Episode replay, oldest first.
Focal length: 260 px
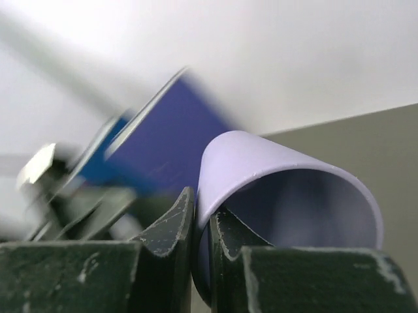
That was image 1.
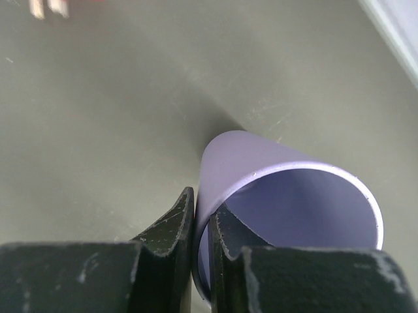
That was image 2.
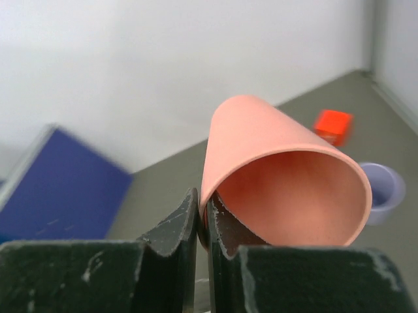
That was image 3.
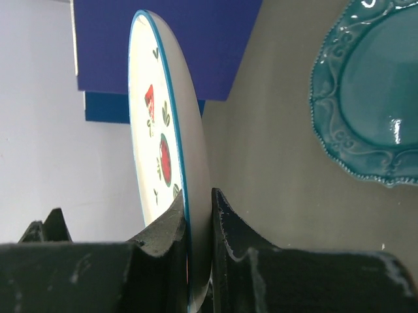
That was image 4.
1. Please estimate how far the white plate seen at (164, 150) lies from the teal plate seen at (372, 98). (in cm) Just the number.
23.0
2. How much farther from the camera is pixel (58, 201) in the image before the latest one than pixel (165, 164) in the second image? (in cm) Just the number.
43.9
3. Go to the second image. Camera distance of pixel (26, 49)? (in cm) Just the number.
19.7
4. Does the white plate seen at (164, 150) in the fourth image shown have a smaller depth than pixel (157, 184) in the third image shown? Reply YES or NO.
YES
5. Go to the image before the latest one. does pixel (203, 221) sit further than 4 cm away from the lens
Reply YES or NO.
YES
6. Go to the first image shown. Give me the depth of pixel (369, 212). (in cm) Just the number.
11.4
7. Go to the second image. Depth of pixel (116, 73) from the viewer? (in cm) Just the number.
20.9
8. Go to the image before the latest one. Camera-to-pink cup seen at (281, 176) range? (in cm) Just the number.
19.9
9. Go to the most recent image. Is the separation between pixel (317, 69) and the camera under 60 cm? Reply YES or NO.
YES
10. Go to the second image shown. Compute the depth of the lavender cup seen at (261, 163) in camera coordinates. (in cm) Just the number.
10.9
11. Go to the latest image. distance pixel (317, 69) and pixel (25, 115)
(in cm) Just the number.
72.6
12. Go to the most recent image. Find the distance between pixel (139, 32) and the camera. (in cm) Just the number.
17.9
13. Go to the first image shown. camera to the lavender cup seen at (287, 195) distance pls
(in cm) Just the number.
18.6
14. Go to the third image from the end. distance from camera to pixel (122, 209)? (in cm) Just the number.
24.7
